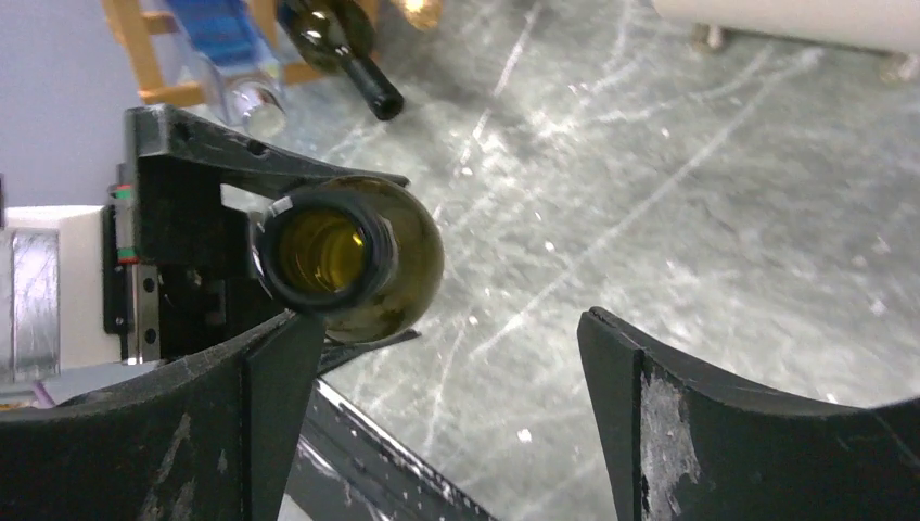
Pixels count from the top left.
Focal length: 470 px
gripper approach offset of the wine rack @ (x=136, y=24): 0.30 metres
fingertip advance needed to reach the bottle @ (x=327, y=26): 0.35 metres
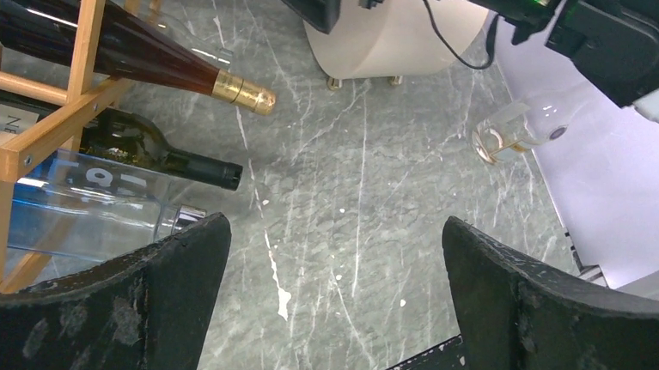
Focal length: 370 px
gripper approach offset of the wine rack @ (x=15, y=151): 0.05 metres
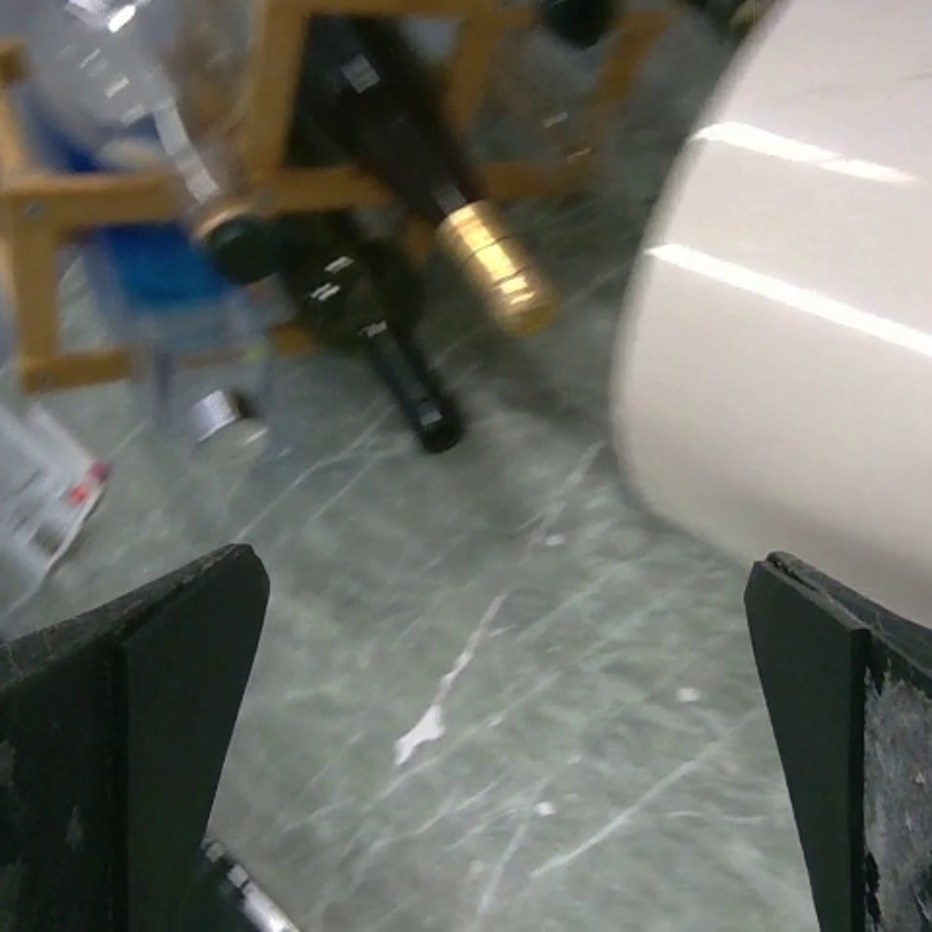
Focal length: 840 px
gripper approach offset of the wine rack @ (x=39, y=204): 0.24 metres
